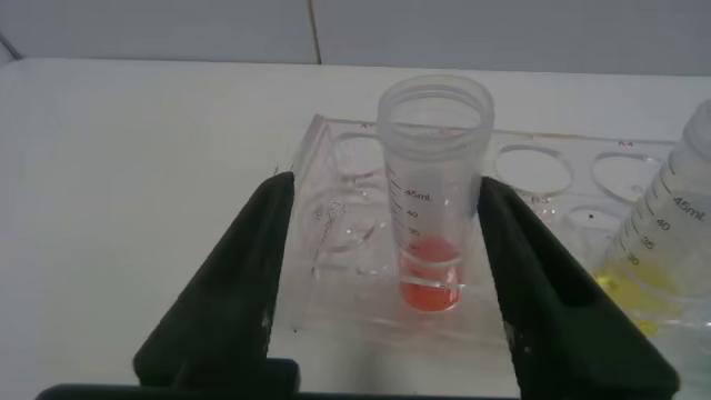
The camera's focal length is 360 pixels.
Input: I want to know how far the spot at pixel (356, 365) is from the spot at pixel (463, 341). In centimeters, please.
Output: 5.2
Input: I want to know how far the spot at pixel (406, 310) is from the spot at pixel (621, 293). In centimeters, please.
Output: 9.2
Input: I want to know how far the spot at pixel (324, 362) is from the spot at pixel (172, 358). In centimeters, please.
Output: 11.6
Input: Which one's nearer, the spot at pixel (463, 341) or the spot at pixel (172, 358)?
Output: spot at pixel (172, 358)
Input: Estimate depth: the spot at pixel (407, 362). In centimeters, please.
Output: 16.7
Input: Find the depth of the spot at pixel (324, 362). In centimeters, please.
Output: 17.0
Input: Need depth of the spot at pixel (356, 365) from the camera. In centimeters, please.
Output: 16.8
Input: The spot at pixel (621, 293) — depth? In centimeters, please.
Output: 14.2
